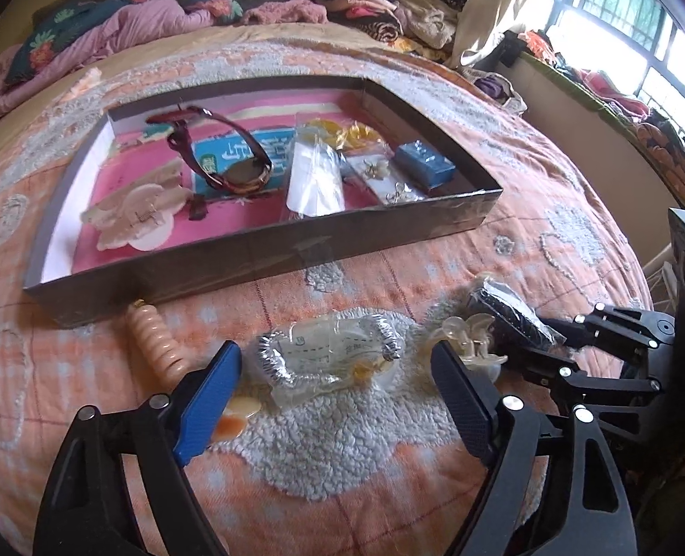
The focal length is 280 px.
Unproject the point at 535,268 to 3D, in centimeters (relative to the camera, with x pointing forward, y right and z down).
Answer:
(19.1, 15.8, -0.7)

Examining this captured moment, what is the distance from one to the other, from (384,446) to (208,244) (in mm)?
118

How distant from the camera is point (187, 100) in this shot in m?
0.214

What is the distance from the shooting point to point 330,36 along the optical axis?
2.353 feet

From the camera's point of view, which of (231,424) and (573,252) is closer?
(231,424)

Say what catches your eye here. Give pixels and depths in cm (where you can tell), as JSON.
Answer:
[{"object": "peach spiral hair tie", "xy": [157, 342]}, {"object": "shallow dark box", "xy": [262, 256], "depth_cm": 12.8}, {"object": "silver-edged clear packet", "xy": [330, 352]}, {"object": "small blue box", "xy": [426, 163], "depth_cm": 18.7}]

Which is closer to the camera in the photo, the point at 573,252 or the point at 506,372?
the point at 506,372

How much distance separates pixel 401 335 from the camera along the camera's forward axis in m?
0.147

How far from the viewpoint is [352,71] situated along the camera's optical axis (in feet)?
1.329

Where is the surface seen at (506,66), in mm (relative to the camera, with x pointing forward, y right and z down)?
(1203, 1091, -1370)

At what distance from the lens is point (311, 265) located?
0.152 metres

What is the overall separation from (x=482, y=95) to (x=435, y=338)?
0.623 metres

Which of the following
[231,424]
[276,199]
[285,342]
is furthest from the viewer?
[276,199]

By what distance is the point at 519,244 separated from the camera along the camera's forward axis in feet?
0.656

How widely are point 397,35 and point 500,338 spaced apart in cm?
168.5

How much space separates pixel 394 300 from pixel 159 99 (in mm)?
293

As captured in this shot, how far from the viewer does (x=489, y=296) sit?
0.143 metres

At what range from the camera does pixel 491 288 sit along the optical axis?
150 millimetres
